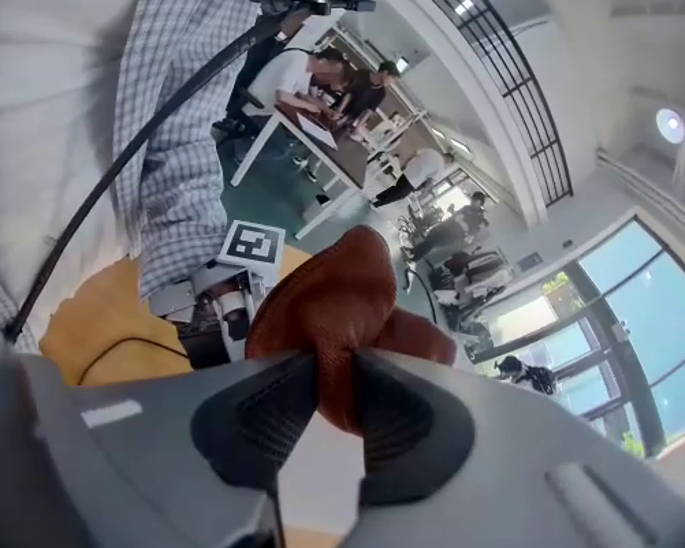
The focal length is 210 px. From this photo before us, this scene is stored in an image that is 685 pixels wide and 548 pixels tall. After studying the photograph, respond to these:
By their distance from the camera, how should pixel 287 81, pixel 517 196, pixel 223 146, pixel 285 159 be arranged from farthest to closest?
pixel 517 196, pixel 285 159, pixel 223 146, pixel 287 81

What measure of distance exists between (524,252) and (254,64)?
4684 mm

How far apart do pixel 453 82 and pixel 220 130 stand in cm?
331.1

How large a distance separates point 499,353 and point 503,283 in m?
1.18

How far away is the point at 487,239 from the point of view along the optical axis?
151.90 inches

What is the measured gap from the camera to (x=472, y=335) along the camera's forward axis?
319.4 centimetres

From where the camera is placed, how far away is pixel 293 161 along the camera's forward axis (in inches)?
86.28

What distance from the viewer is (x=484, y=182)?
15.143 ft

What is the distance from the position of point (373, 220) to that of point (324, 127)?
202.7 centimetres

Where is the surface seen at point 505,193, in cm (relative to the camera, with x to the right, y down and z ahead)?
(395.5, -183.9, 397.8)

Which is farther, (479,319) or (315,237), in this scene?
(479,319)

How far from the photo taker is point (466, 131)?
132.77 inches

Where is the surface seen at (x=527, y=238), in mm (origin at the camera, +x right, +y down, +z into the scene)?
(3557, -583, 3155)

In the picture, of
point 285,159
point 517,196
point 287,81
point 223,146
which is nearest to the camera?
point 287,81

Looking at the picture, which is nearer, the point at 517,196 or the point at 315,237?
the point at 315,237

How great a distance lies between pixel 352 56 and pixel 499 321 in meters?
5.57

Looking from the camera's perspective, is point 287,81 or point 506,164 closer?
point 287,81

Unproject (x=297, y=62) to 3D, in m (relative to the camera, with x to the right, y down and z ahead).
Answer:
(-0.296, -1.374, 0.919)

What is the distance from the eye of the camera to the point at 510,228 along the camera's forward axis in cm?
352.7

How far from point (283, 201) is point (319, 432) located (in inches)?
69.90

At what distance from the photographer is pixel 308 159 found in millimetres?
2294

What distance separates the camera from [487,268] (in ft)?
10.65

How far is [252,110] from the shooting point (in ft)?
3.67
